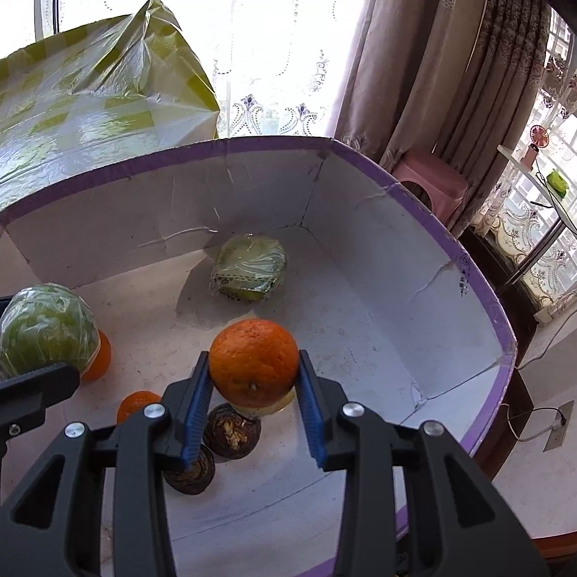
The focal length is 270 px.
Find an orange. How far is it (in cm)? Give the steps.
Pixel: (254, 353)
Edges: (208, 363), (298, 363)
Size in pixels = 298 - 208 = 90 px
Physical size ~ 3.5 cm
Distance = focal length * physical size / size in pixels = 270 * 3.5 / 90 = 10.5 cm
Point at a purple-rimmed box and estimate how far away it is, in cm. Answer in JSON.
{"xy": [393, 313], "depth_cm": 23.0}
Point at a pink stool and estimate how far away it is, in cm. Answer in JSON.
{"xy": [424, 169], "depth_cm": 78.5}
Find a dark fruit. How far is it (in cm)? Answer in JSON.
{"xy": [232, 435], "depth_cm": 15.9}
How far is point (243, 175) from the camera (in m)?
0.223
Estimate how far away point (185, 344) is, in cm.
21.8
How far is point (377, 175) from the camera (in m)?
0.202
